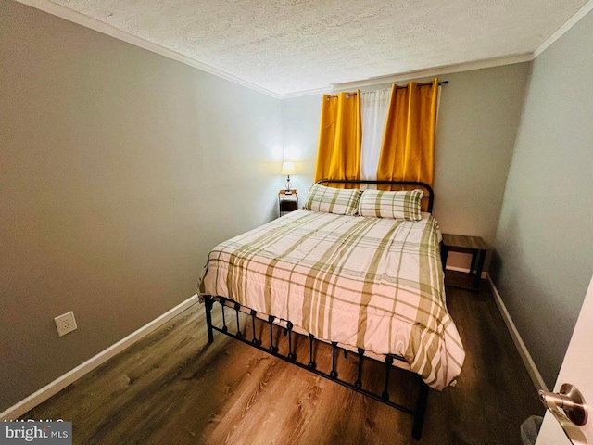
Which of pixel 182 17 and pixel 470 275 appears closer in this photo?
pixel 182 17

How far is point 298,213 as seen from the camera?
283 cm

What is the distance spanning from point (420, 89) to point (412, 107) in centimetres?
20

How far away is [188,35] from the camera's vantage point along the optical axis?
1749 millimetres

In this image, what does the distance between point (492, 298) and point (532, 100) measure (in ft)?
6.22

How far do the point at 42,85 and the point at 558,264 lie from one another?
3.17m

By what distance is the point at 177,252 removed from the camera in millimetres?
2230

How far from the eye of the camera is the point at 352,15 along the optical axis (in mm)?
1539

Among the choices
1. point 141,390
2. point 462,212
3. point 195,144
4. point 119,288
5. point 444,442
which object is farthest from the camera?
point 462,212

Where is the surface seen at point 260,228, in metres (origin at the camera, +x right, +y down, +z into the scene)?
(-0.33, 0.06, 2.19)

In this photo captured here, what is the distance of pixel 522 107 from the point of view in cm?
235

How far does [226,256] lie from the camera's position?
1670mm

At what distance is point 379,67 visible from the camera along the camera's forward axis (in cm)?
246

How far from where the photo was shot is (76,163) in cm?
149

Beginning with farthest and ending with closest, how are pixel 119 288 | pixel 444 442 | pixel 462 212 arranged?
pixel 462 212 → pixel 119 288 → pixel 444 442

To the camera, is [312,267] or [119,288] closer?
[312,267]

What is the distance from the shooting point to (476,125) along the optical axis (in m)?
2.56

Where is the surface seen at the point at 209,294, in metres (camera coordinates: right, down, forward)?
(-0.64, 0.53, 1.75)

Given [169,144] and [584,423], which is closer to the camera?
[584,423]

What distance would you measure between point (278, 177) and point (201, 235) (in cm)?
166

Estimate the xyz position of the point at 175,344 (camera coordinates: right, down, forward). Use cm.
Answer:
(-96, 97, 189)

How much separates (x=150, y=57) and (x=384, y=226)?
2.43 m

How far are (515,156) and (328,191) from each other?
1906mm
